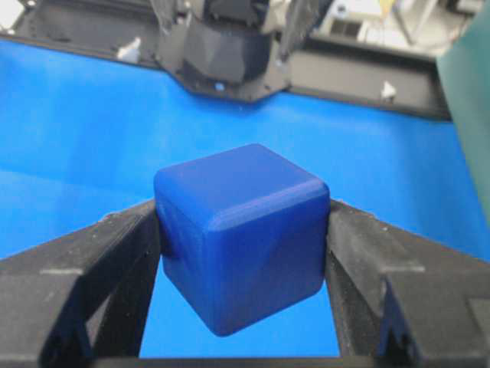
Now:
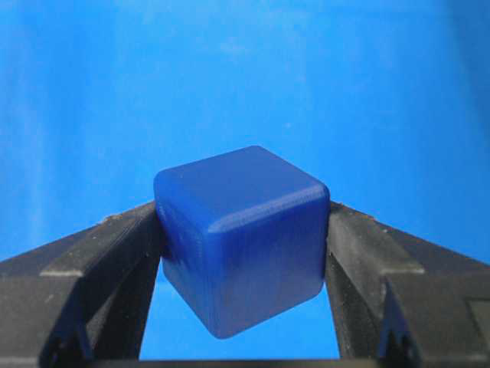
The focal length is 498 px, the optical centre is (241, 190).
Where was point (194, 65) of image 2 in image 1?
hidden
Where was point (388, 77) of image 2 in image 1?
hidden
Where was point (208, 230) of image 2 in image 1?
moved
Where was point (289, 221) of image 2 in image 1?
moved
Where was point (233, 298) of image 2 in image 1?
moved
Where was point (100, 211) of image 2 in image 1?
out of view
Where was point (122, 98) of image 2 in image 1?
hidden
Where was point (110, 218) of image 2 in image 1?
on the gripper
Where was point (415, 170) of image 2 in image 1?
out of view
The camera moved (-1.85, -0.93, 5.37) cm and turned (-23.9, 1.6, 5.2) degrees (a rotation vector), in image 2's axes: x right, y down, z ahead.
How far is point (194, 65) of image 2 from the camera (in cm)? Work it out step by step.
Same point in image 1: hidden, so can't triangulate
Depth by eye: about 44.7 cm
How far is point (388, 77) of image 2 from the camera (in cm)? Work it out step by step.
Same point in image 1: hidden, so can't triangulate
Depth by eye: about 48.0 cm
